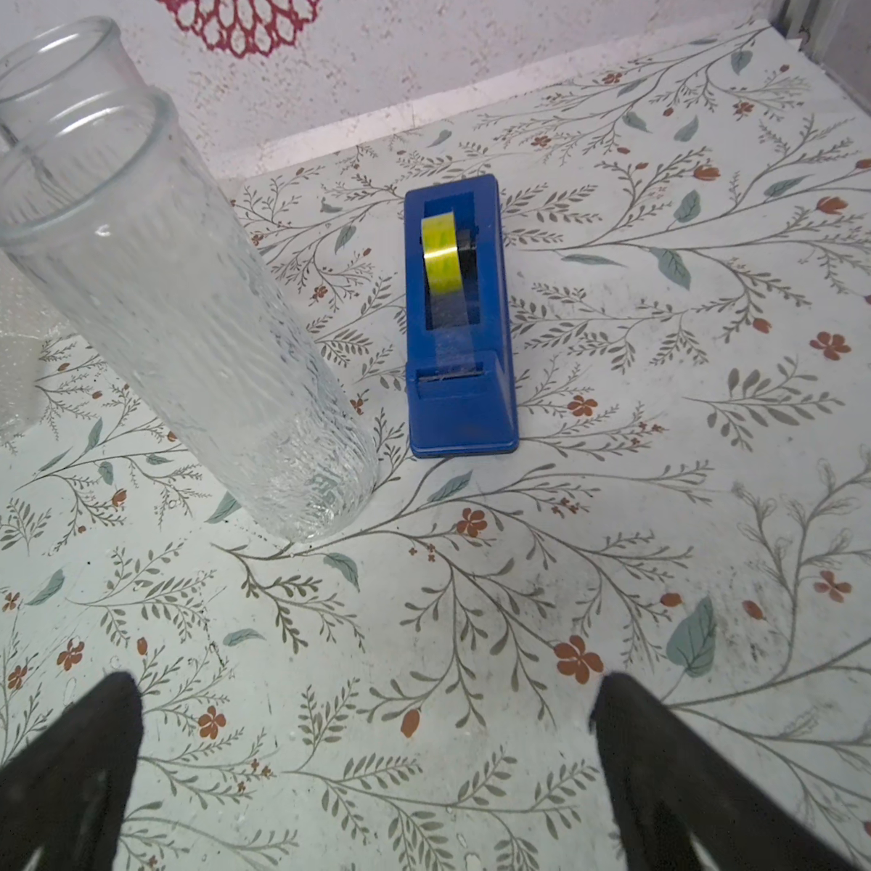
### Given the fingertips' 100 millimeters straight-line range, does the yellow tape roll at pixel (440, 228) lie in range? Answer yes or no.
no

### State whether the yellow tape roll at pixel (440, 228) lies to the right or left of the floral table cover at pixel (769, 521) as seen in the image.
left

